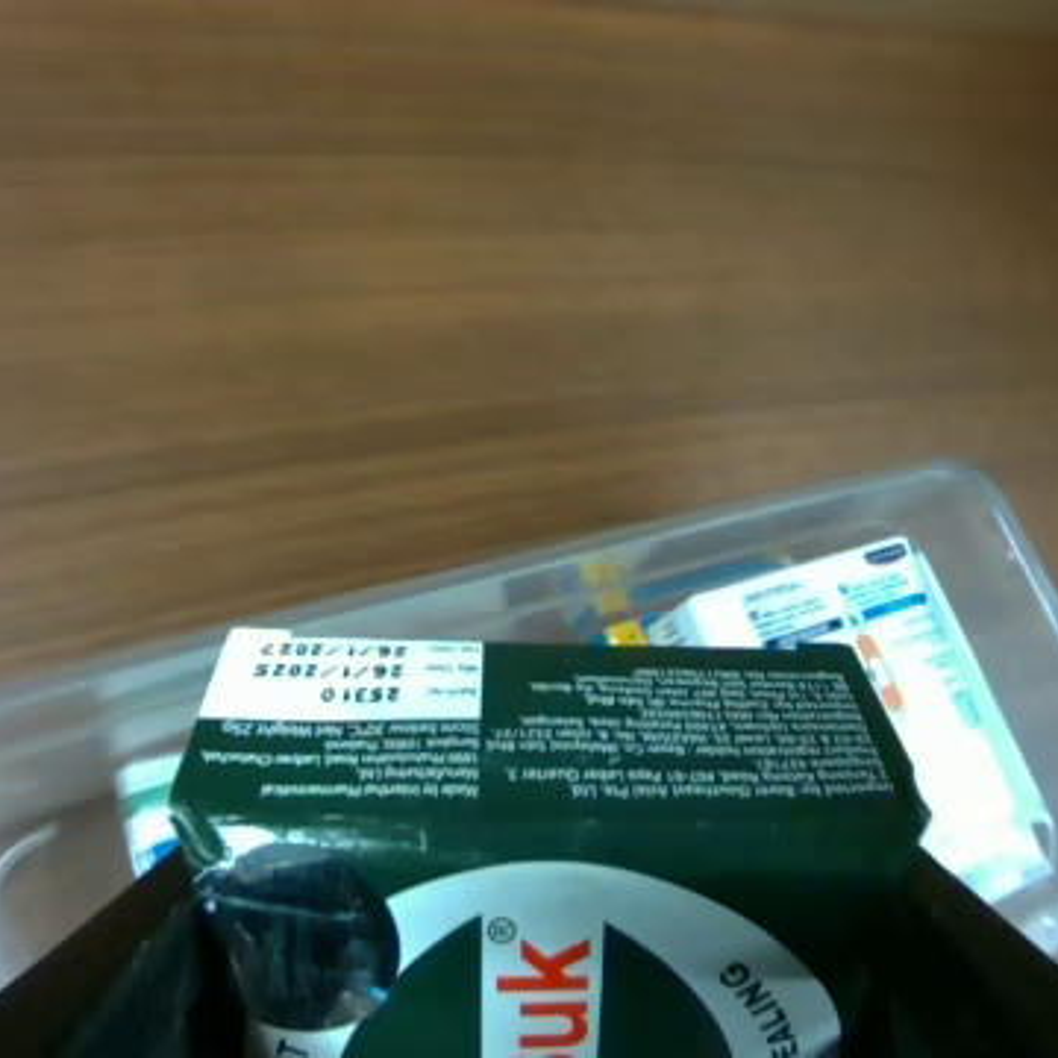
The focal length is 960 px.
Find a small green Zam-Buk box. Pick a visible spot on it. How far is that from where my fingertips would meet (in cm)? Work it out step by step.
Where the fingertips would meet: pixel (547, 869), depth ≈ 9.5 cm
Small green Zam-Buk box: pixel (551, 850), depth ≈ 7.2 cm
Forward = object depth - fingertip depth = 7.2 - 9.5 = -2.3 cm
Right of the fingertips ≈ 0.1 cm
Down from the fingertips ≈ -0.9 cm
Straight-line distance = √(forward² + right² + down²) = √((-2.3)² + 0.1² + (-0.9)²) = 2.5 cm
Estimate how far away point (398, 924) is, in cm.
7.3
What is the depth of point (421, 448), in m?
0.34
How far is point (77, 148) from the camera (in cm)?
34.5
